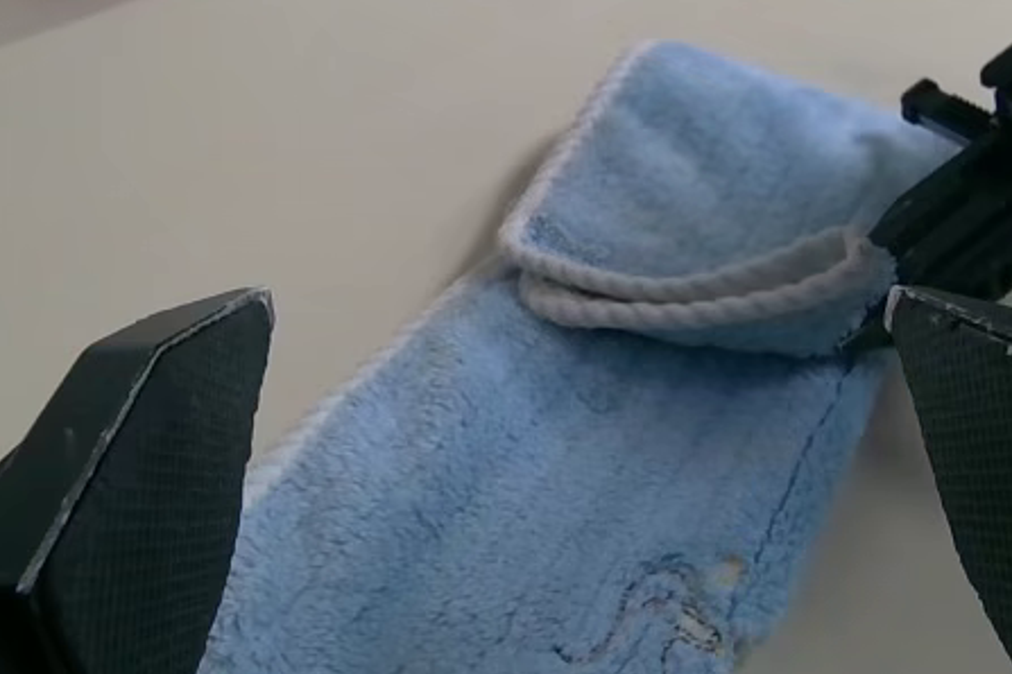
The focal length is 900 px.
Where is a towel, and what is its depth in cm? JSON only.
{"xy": [544, 534], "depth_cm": 18.4}
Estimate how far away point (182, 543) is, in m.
0.075
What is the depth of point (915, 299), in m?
0.097
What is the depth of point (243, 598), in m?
0.170
